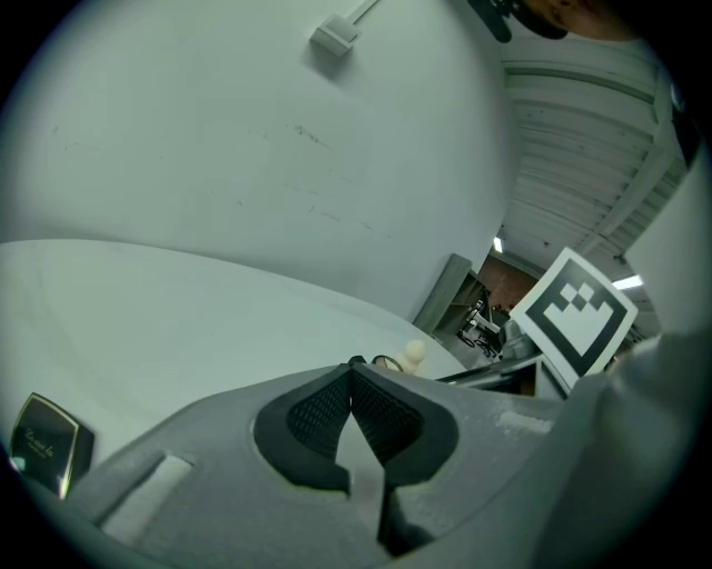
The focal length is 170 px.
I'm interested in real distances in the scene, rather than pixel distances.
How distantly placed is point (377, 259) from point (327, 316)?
13.82 inches

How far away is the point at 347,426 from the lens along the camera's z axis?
5.42 inches

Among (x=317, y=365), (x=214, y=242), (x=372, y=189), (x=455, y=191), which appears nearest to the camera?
(x=317, y=365)

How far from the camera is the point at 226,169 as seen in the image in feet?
0.800

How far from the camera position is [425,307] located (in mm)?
1029

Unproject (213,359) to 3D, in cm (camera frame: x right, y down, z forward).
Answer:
(-14.6, 8.1, 13.5)

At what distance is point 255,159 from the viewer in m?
0.266

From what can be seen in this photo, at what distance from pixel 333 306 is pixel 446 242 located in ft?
2.581

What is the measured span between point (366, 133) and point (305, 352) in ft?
1.688

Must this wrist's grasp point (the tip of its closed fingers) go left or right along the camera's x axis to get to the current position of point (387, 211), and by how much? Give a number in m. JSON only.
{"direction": "right", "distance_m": 0.102}

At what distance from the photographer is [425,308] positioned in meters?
1.029

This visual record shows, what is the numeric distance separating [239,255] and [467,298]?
4.761 ft

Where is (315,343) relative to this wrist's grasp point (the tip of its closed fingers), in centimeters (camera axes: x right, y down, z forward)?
(-6.4, 3.6, 12.0)

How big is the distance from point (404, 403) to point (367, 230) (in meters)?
0.502

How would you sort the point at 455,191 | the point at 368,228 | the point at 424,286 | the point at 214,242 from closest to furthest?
the point at 214,242, the point at 368,228, the point at 455,191, the point at 424,286

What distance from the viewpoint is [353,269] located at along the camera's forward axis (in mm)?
555

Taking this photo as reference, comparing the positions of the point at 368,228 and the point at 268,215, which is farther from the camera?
the point at 368,228

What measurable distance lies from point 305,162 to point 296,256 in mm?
228

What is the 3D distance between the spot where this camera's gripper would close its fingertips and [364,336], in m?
0.196

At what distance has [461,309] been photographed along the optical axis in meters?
1.269

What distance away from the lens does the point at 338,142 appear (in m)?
0.336

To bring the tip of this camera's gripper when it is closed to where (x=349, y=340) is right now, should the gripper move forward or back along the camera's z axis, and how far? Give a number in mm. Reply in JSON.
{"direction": "forward", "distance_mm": 162}

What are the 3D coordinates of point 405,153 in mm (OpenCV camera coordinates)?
(163, -409, 445)

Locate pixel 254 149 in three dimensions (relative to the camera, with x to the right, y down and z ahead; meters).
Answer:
(-0.200, -0.266, 0.254)

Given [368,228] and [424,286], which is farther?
[424,286]

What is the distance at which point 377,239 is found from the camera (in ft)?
1.820

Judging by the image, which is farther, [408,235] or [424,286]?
[424,286]
